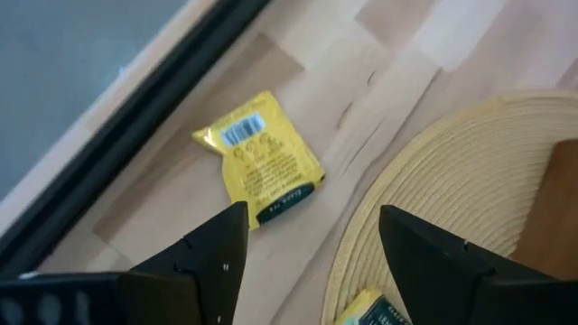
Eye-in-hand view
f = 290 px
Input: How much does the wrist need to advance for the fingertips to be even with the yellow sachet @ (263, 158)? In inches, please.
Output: To be level with the yellow sachet @ (263, 158), the gripper must still advance 3.3 in.
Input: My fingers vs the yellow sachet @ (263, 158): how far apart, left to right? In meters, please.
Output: Measured sideways from the fingers, the position of the yellow sachet @ (263, 158) is 0.029 m left.
